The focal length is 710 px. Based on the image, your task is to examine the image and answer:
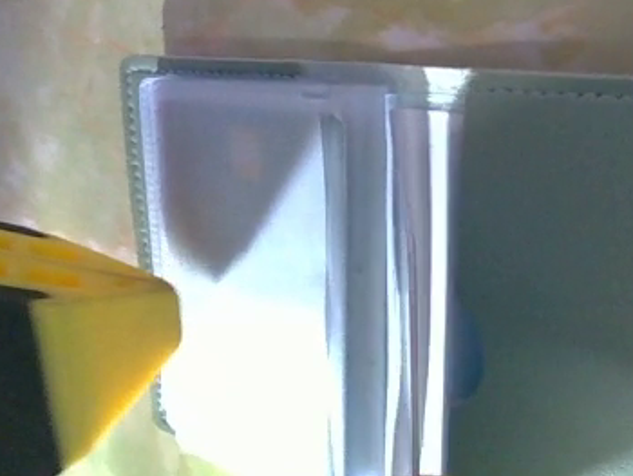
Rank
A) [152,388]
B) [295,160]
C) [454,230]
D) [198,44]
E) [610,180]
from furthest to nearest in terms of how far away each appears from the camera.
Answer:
[152,388] → [198,44] → [295,160] → [454,230] → [610,180]

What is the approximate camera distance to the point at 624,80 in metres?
0.104

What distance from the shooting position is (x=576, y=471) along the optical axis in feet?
0.386

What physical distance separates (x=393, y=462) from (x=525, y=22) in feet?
0.305

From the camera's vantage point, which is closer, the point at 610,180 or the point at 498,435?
the point at 610,180

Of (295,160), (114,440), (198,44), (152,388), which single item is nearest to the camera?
(295,160)

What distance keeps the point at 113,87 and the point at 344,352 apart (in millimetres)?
105

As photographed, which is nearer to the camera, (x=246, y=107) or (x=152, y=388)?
(x=246, y=107)

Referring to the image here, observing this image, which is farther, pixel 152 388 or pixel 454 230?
pixel 152 388

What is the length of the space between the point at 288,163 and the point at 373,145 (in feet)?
0.071

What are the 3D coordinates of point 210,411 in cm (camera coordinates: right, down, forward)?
(-2.8, 4.7, 19.5)

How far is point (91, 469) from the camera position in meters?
0.262

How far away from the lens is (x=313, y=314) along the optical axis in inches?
6.08

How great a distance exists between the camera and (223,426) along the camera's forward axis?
0.634 ft

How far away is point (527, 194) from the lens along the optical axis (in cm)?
11.5

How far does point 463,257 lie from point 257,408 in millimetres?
77

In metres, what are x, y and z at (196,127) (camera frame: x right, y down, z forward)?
(-0.027, -0.025, 0.165)

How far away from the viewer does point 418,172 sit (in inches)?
5.11

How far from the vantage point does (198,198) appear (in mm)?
172

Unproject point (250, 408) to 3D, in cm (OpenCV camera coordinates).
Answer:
(-1.6, 4.3, 18.1)

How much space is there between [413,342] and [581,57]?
62 mm

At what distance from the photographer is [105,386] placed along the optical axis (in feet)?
0.474

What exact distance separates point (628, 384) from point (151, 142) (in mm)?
123
